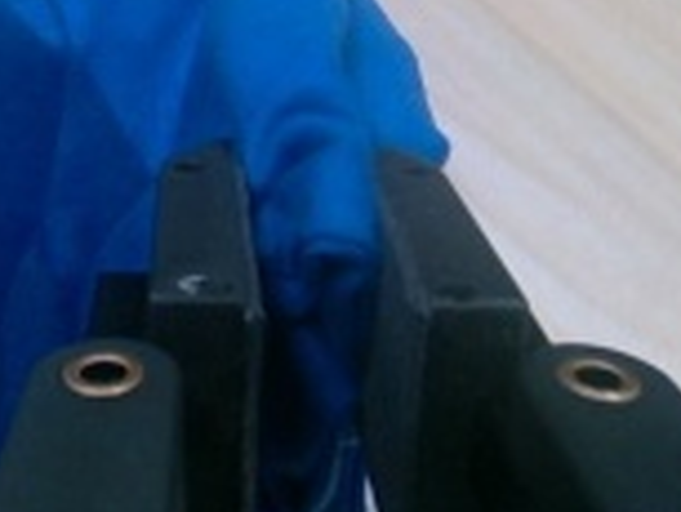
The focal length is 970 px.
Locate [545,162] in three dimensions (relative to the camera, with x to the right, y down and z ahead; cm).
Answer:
(4.9, -2.3, 24.4)

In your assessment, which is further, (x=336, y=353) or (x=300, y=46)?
(x=300, y=46)

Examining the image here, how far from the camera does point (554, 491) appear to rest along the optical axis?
0.07 metres

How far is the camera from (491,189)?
9.29 inches

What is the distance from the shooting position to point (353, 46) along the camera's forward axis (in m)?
0.14

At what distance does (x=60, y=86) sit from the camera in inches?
4.65

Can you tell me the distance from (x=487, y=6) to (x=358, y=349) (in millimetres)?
205

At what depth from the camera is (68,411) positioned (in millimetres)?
63

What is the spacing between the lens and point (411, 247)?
84 mm

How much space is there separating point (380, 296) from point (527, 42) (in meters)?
0.20

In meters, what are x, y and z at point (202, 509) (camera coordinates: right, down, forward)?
(-0.011, 0.020, 0.077)

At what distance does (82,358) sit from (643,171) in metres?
0.20

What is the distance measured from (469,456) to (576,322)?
0.14 metres

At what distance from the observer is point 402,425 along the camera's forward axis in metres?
0.08

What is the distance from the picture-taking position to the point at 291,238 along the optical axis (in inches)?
3.55

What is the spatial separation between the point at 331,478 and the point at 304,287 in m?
0.02

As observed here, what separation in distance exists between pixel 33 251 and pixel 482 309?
0.06 m

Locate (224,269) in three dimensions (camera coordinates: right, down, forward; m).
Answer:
(-0.009, 0.001, 0.077)

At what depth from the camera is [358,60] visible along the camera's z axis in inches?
5.30
